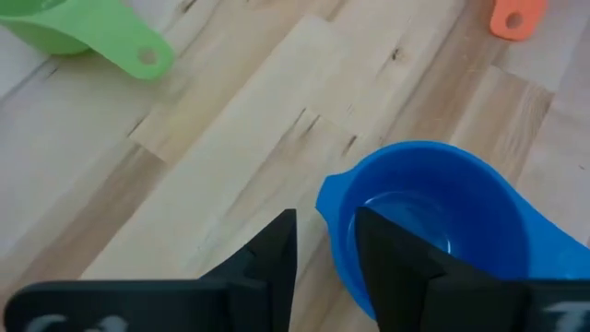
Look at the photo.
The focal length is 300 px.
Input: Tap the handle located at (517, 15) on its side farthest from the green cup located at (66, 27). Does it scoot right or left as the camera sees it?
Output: left
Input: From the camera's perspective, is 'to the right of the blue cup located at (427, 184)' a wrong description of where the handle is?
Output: no
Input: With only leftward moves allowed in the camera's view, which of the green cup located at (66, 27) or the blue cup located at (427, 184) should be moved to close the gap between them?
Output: the blue cup
